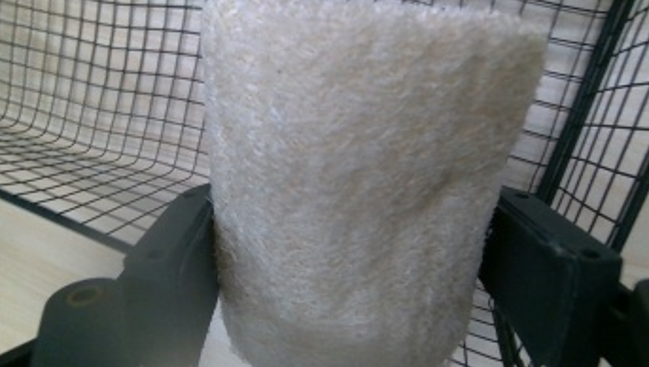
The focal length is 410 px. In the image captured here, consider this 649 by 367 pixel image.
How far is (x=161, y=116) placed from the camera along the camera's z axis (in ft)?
0.79

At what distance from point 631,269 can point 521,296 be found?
0.13 metres

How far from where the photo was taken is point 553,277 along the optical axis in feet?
0.23

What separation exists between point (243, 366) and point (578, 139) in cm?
21.5

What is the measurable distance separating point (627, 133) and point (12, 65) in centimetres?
35.6

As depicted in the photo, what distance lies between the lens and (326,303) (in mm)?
69

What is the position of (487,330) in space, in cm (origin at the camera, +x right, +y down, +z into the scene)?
(7.9, 7.1, 20.0)

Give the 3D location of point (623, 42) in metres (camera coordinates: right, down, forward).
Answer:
(0.119, -0.056, 0.166)

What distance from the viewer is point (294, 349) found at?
0.08m

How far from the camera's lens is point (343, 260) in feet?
0.21

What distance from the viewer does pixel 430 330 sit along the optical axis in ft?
0.25

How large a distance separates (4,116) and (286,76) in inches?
12.60

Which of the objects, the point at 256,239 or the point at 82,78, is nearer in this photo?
the point at 256,239

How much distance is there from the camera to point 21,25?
0.26 meters

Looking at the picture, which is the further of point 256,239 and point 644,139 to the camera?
point 644,139

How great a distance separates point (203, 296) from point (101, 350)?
27 millimetres

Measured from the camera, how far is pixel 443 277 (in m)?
0.07

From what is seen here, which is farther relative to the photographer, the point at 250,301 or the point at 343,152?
the point at 250,301

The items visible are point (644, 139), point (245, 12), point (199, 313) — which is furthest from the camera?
point (644, 139)

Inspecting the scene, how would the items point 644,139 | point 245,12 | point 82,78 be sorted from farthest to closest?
point 82,78 → point 644,139 → point 245,12

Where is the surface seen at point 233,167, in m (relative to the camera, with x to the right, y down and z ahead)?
(-0.014, -0.003, 0.064)

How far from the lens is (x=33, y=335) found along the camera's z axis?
0.30 metres
